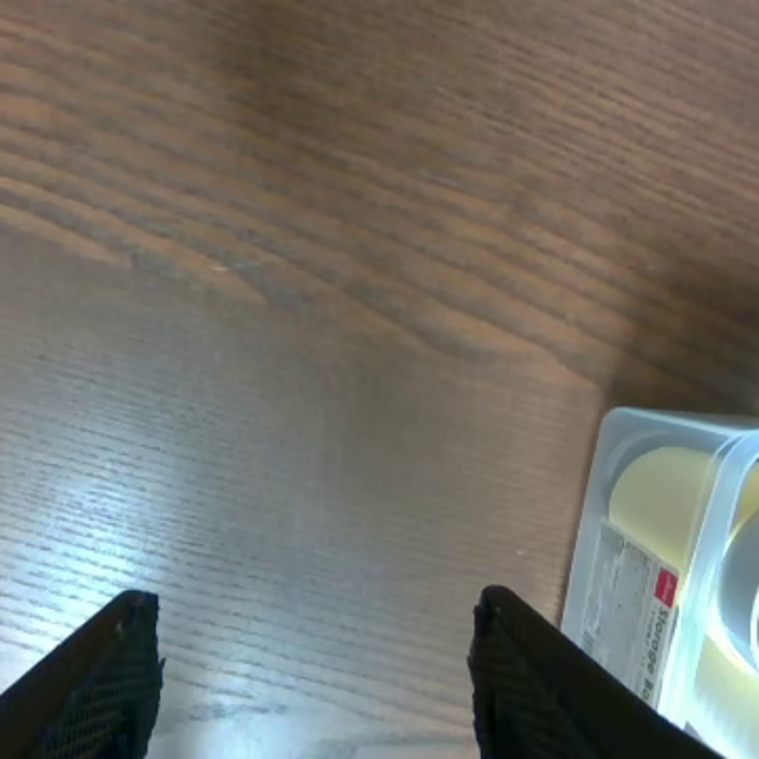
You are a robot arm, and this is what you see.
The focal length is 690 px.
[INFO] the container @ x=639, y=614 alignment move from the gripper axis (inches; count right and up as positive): 5.1, -4.8
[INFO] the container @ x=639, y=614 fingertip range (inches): 8.6
